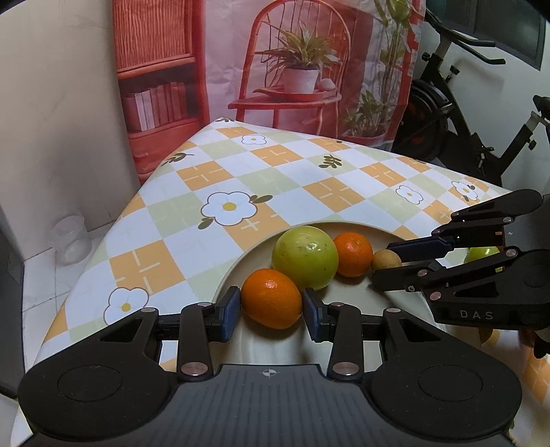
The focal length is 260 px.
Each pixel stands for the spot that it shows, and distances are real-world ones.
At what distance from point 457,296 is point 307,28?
81.1cm

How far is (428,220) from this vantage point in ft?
0.92

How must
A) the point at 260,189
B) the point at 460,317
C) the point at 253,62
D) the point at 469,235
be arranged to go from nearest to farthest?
1. the point at 460,317
2. the point at 469,235
3. the point at 260,189
4. the point at 253,62

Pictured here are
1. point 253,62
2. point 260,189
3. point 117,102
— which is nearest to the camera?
point 260,189

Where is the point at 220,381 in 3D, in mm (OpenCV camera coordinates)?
(-12, 38, 55)

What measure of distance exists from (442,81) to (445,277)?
4.471ft

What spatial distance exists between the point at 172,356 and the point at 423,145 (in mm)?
1481

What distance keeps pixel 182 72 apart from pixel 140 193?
0.42 m

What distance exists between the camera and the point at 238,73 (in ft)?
1.97

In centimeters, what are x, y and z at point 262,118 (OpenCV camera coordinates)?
(-2.5, -35.2, 74.8)

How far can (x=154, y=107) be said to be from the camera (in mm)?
533

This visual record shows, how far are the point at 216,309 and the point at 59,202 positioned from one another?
3.548ft

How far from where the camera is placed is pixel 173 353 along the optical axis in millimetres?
150

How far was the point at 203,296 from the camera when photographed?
19.1cm

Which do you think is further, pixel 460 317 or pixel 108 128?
pixel 108 128

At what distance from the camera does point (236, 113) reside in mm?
688

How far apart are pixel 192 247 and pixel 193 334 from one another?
157mm

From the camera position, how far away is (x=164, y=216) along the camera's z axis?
0.25m

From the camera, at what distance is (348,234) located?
0.668 ft

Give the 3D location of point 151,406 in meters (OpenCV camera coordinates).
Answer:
(-0.027, 0.039, 0.042)

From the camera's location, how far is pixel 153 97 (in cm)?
51.5

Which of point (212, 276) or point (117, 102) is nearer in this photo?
point (212, 276)
